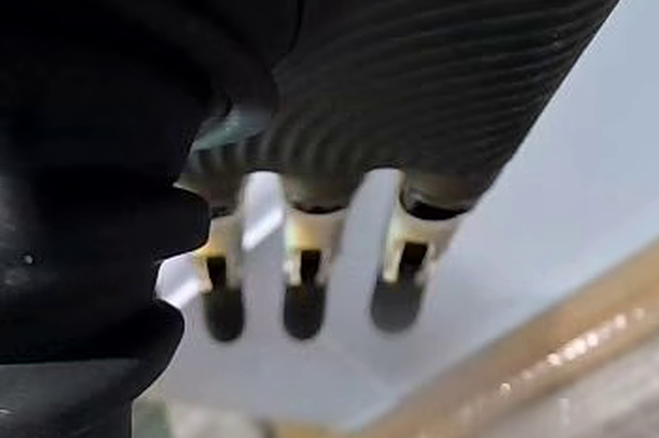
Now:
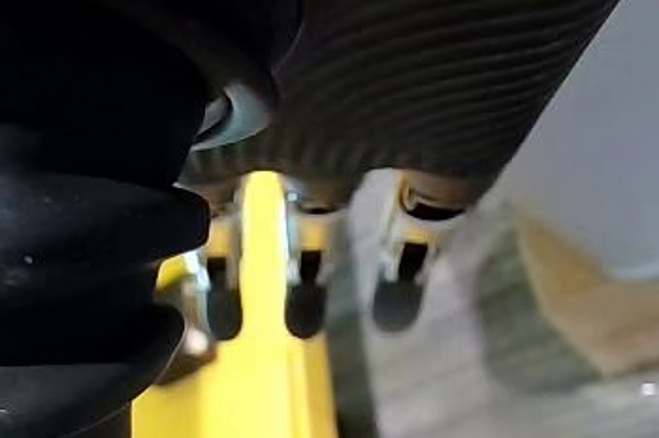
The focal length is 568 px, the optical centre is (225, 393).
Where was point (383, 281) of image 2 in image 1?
on the gripper
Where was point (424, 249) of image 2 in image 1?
on the gripper
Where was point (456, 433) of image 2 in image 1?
out of view
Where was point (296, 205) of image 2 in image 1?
on the gripper
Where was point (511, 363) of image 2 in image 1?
out of view
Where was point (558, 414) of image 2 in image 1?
out of view
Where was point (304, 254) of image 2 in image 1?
on the gripper
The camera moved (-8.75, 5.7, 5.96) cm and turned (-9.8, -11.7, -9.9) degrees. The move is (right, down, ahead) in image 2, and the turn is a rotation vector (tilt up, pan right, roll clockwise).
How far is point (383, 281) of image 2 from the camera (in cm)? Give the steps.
In image 1: it moves with the camera, so can't triangulate
Depth: about 15.1 cm
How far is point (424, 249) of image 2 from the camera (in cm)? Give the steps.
In image 1: it moves with the camera, so can't triangulate
Depth: about 13.7 cm
